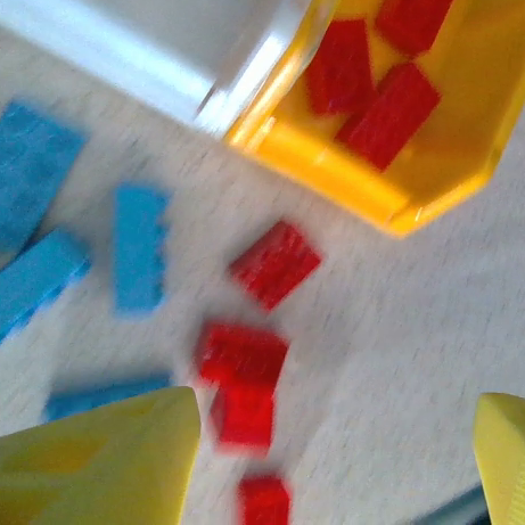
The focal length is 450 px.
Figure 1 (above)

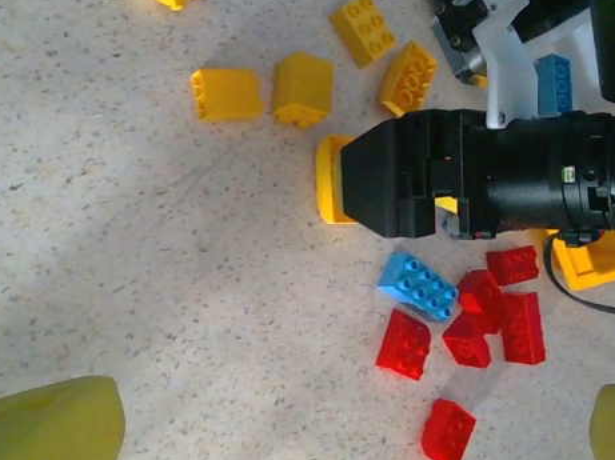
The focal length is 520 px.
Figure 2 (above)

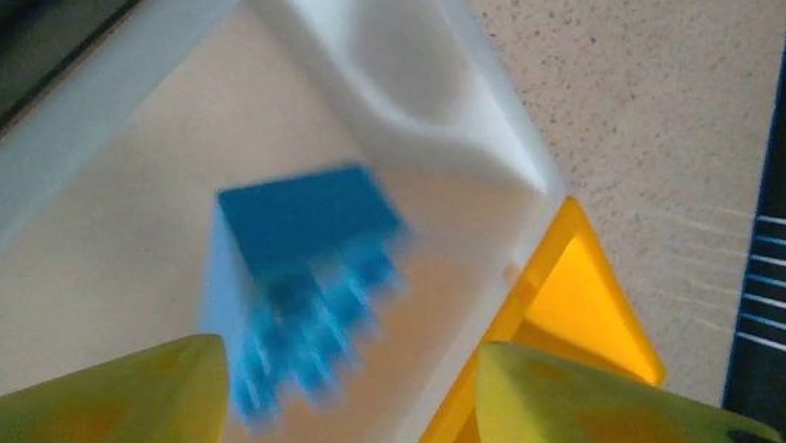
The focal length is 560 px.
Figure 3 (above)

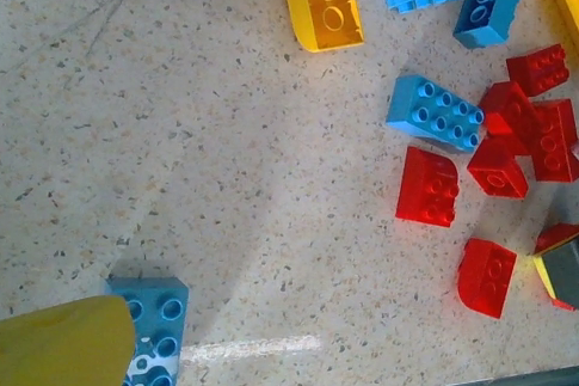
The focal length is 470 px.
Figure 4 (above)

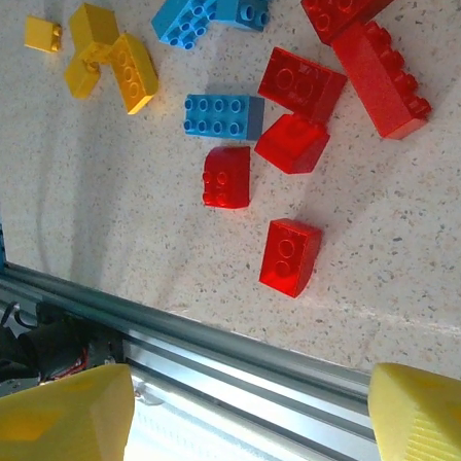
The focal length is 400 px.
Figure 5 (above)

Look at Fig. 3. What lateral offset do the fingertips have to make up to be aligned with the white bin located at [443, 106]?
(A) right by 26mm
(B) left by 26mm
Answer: A
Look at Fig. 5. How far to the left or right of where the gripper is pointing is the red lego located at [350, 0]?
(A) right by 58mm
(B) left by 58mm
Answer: A
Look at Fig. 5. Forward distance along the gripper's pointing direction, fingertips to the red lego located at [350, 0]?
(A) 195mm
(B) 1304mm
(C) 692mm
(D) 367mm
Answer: A
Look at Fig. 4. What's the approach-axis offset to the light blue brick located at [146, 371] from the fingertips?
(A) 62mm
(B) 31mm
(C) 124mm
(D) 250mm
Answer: A
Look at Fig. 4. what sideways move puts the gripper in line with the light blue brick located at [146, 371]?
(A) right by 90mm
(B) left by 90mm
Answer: B
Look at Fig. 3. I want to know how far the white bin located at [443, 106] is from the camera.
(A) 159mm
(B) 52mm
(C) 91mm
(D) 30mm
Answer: A
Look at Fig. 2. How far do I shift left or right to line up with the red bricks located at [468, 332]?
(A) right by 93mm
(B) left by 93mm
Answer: A
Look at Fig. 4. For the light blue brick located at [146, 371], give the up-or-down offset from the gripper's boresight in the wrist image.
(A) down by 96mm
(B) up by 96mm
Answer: A
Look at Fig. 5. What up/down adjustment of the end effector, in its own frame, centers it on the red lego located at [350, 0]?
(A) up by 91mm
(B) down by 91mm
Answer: A
